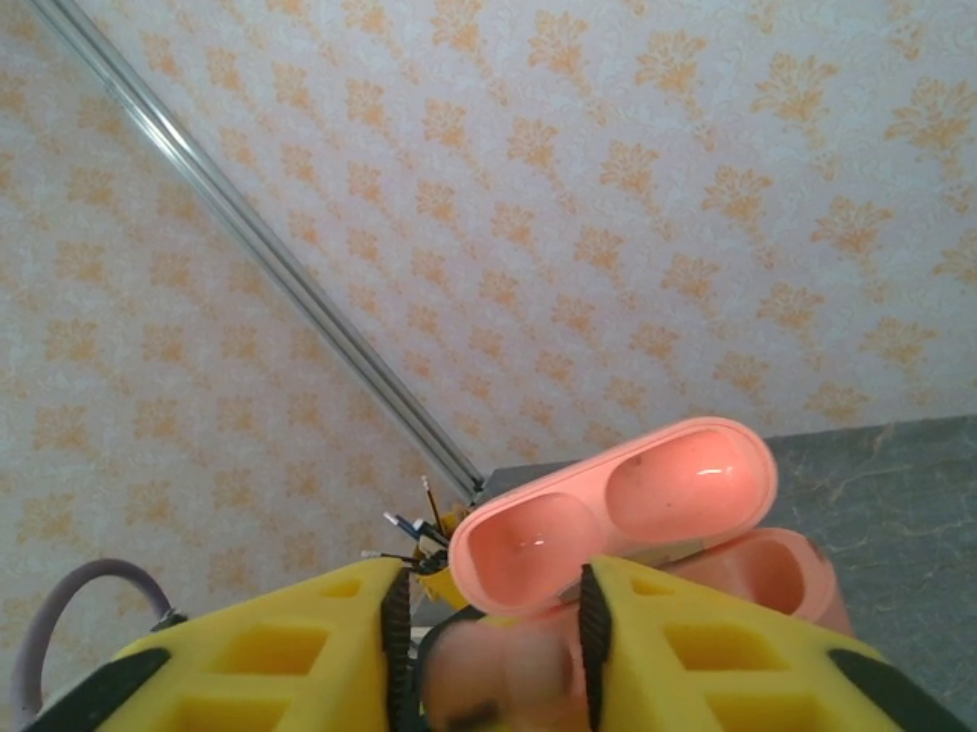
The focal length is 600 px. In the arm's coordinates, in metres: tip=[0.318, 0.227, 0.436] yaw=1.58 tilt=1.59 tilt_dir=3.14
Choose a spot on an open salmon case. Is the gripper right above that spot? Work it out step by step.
Open salmon case: pixel (641, 511)
Spot straight below the gripper: (567, 661)
Offset right in the picture: about 0.022 m
Offset up in the picture: about 0.017 m
Picture right, in the arm's axes = (cos(yaw), sin(yaw)) = (cos(1.58), sin(1.58)) = (-0.009, 1.000)
Picture up, in the arm's axes = (-sin(yaw), cos(yaw)) = (-1.000, -0.009)
Move = offset right * picture right + offset up * picture up = 0.022 * (-0.009, 1.000) + 0.017 * (-1.000, -0.009) = (-0.017, 0.022) m
Goal = tip + move = (0.318, 0.227) + (-0.017, 0.022) = (0.301, 0.249) m
Distance to move = sqrt((-0.017)^2 + 0.022^2) = 0.028 m
Lined up (within 0.02 m)? 0.028 >= 0.02, so no
